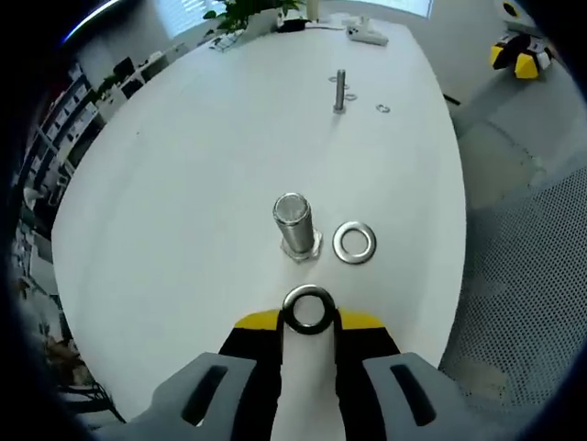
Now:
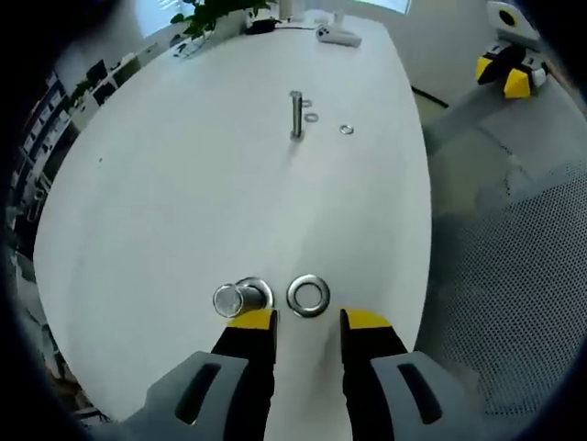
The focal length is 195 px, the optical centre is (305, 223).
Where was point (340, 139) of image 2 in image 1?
[378, 116]
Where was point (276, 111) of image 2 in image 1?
[317, 92]
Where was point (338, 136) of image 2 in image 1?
[376, 113]
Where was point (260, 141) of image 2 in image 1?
[304, 113]
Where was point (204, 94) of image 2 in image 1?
[244, 78]
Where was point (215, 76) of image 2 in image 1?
[253, 65]
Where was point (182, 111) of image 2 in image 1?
[222, 92]
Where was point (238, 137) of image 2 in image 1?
[282, 110]
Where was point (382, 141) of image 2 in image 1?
[416, 120]
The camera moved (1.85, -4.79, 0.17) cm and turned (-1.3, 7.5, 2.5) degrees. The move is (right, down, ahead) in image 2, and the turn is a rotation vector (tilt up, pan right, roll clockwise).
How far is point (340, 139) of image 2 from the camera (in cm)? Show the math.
Match in image 1: (378, 116)
Lens distortion: too large to triangulate
Depth by eye ≈ 22.8 cm
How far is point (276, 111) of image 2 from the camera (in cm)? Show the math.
Match in image 1: (317, 92)
Lens distortion: too large to triangulate
Depth by eye ≈ 24.6 cm
